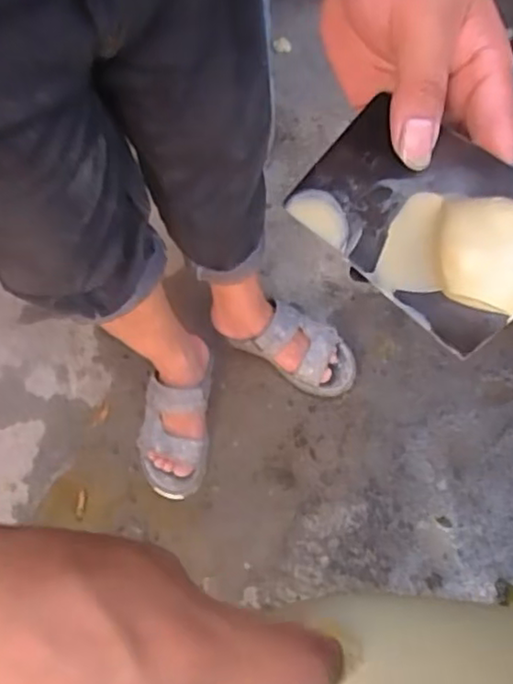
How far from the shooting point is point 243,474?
1019 millimetres

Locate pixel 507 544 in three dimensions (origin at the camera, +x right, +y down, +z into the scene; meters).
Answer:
(0.371, 0.299, 0.934)

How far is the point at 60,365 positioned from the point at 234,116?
1.956ft

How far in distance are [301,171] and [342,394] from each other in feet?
1.538

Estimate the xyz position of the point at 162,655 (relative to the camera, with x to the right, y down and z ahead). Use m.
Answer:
(-0.025, 0.085, 0.176)

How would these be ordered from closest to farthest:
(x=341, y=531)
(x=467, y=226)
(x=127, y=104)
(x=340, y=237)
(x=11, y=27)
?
1. (x=467, y=226)
2. (x=340, y=237)
3. (x=11, y=27)
4. (x=127, y=104)
5. (x=341, y=531)

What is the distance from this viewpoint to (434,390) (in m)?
1.045

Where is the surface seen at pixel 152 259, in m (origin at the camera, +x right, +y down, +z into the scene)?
(-0.120, -0.097, 0.802)

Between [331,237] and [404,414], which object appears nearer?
[331,237]

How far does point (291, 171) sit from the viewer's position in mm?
1272

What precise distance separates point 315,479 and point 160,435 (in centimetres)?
24.8

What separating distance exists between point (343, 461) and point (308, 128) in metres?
0.665

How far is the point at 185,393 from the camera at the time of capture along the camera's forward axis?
980 millimetres

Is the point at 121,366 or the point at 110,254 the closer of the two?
the point at 110,254

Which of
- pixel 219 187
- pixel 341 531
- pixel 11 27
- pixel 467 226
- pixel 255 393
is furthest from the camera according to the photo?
pixel 255 393

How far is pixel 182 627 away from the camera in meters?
0.180

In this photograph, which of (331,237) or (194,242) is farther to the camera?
(194,242)

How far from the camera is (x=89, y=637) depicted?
0.583 ft

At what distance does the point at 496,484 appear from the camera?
96.8 cm

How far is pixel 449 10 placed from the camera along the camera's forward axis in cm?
27.4

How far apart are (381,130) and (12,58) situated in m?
0.302

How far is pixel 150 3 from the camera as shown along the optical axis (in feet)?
1.711

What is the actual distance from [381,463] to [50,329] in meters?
0.602
